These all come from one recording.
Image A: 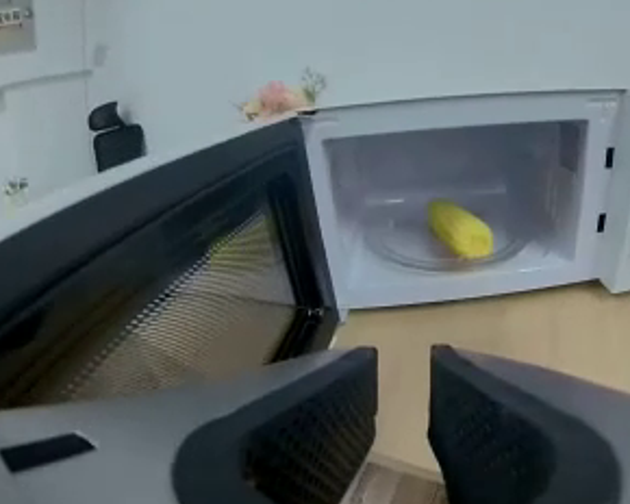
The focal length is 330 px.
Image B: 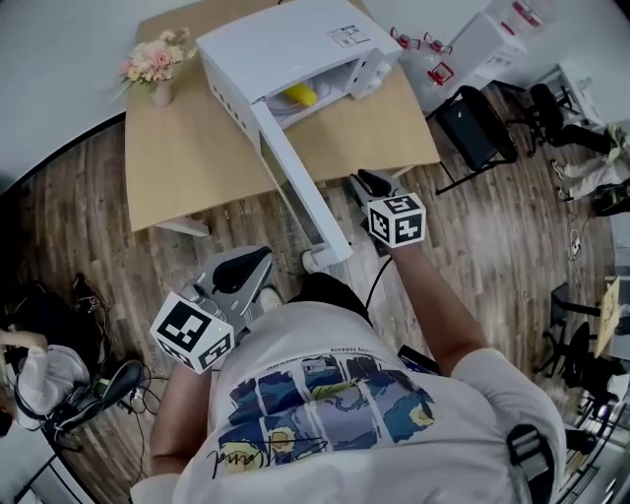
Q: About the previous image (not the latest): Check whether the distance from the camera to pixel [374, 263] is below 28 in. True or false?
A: True.
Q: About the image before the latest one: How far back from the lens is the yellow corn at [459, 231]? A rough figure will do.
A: It's 14 in away.
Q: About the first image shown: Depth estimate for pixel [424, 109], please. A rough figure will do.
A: 11 in from the camera.
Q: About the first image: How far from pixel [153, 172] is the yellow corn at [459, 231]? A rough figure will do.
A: Around 12 in, point to point.
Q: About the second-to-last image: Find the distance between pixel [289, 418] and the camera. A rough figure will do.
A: The depth is 3 in.
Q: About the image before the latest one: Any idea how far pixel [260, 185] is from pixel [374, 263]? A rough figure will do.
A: It comes to 9 in.
